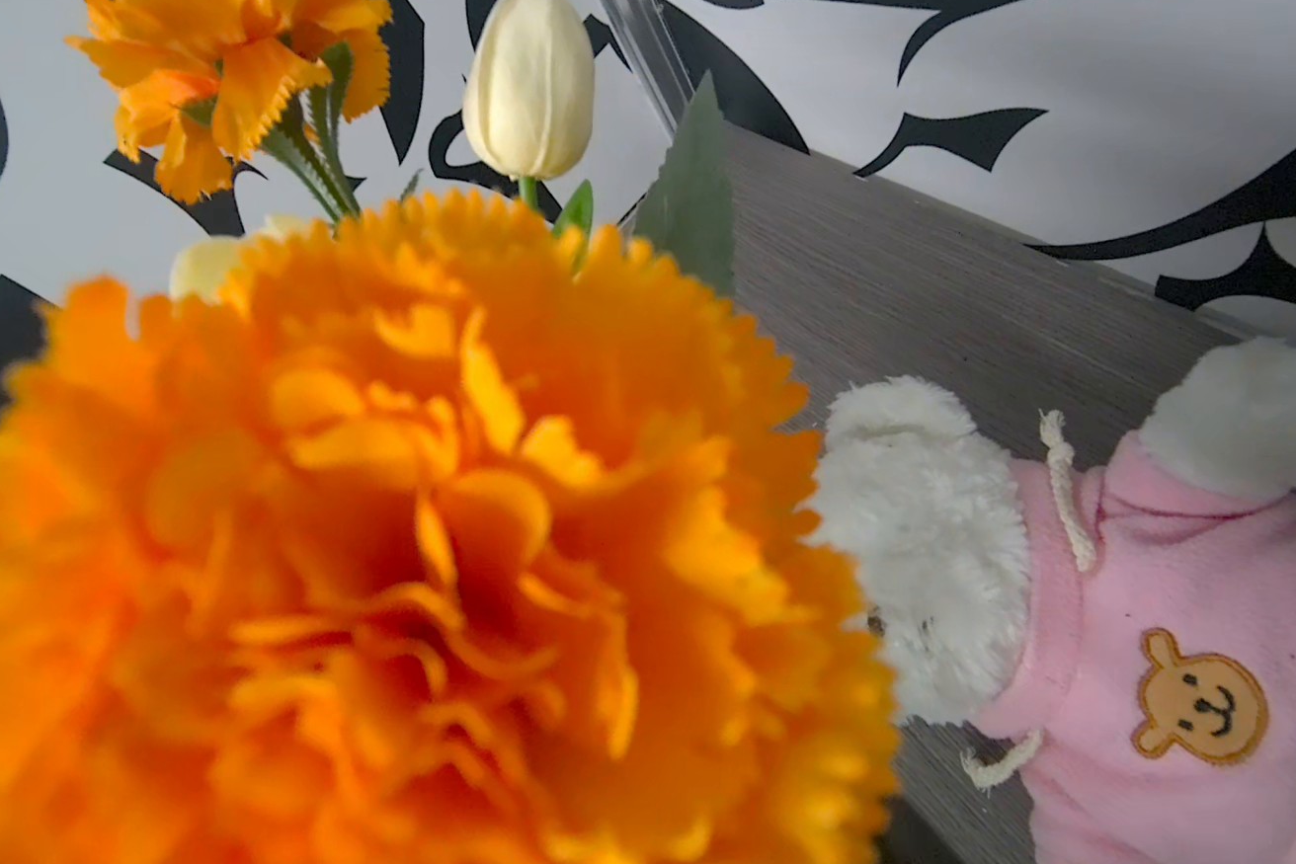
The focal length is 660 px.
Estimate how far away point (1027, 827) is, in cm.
27.7
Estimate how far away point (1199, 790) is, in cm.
20.7
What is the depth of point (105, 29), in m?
0.146
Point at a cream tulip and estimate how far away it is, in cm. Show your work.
Position in the image: (527, 82)
Endpoints: (468, 79), (594, 87)
Size in pixels = sqrt((594 - 468)**2 + (87 - 79)**2) = 126 px
Actual size ~ 3.3 cm
Depth = focal length * actual size / size in pixels = 660 * 3.3 / 126 = 17.3 cm
